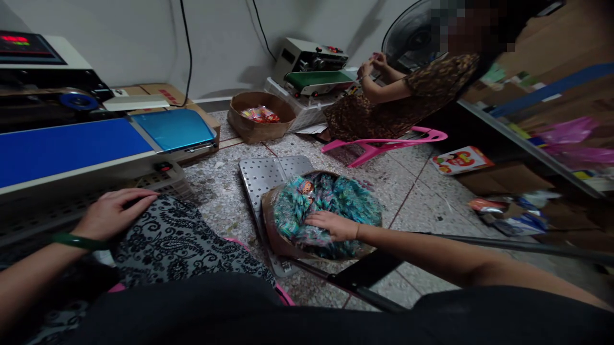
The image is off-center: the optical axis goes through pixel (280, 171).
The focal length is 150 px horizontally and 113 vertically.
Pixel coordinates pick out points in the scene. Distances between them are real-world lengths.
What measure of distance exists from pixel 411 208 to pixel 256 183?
1.384 m

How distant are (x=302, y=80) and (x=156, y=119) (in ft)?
2.935

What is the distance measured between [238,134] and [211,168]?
363 mm

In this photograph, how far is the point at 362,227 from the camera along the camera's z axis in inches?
13.66

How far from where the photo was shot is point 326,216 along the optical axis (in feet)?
1.254

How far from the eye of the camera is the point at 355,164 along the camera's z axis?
4.052 ft

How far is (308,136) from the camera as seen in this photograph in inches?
49.53

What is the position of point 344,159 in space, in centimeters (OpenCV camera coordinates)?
(53.9, -13.3, 128.2)

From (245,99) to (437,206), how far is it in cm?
207.6

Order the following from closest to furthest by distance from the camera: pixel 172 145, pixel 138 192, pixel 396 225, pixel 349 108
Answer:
pixel 138 192
pixel 172 145
pixel 349 108
pixel 396 225

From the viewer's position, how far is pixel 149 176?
45.5 centimetres

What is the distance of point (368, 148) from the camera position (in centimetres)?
106.7

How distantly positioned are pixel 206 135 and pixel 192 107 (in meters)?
0.445

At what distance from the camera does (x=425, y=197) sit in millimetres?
1458

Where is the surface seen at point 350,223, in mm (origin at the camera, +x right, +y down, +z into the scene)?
(163, 165, 359)

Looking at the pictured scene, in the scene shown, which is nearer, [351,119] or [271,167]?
[271,167]

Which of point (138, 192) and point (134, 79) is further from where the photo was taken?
point (134, 79)

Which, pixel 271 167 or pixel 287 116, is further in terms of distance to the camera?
pixel 287 116

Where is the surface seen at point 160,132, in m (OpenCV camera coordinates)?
(-0.296, -0.127, 0.370)

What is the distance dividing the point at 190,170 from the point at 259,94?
727 mm

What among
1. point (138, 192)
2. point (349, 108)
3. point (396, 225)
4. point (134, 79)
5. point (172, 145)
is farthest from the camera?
point (396, 225)

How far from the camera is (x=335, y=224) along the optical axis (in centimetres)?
35.7

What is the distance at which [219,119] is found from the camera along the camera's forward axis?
102.4cm
